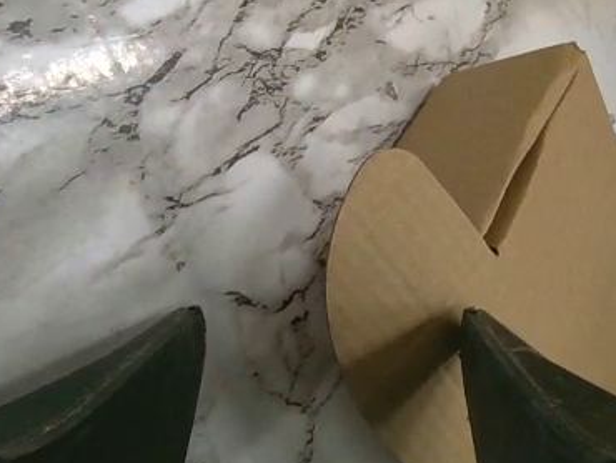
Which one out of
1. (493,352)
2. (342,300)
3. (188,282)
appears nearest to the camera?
(493,352)

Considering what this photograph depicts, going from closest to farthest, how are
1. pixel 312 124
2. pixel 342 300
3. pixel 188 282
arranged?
pixel 342 300, pixel 188 282, pixel 312 124

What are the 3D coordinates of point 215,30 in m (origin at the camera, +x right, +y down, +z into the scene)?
(-0.023, -0.050, 0.167)

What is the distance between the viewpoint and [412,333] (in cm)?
14.3

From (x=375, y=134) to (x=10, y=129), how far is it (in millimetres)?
112

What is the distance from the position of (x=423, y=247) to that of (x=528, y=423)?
0.06 m

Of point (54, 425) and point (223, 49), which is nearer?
point (54, 425)

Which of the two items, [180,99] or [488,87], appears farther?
[488,87]

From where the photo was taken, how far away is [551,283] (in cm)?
17.5

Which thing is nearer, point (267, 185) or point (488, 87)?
point (267, 185)

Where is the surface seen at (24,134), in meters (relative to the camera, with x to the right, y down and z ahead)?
(-0.056, -0.019, 0.132)

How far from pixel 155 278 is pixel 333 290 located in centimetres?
4.3

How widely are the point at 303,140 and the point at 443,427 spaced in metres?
0.09

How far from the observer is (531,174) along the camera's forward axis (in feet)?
0.56

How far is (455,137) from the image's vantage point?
0.19m

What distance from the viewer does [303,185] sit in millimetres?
185

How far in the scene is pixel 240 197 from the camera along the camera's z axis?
0.555 feet

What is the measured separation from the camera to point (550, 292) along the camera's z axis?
0.571 ft

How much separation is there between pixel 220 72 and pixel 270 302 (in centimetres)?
6.1

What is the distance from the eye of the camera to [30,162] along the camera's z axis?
133 mm

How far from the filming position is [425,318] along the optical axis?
0.474ft

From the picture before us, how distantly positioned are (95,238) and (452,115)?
11.7 cm

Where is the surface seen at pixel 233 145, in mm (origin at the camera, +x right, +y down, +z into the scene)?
(-19, -22, 169)
